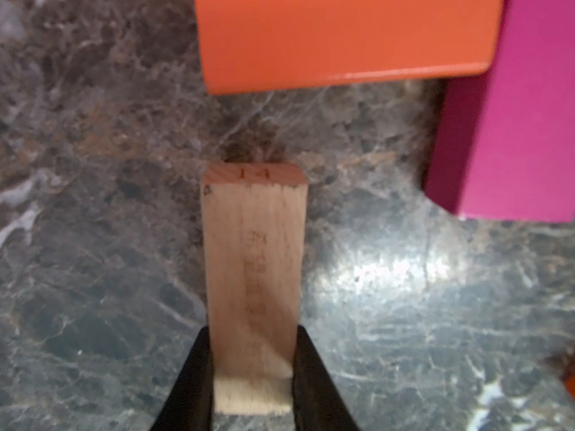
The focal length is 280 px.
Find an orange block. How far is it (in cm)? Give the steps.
Location: (313, 13)
Edges: (197, 18), (499, 18)
Size in the image = 499 − 197 = 302 px
True size ≈ 6.0 cm
Distance = focal length × true size ÷ size in the image = 280 × 6.0 ÷ 302 = 5.6 cm
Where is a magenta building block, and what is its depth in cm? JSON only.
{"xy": [528, 116], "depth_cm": 5.9}
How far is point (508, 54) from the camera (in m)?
0.06
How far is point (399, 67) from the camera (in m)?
0.06
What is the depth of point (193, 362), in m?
0.08
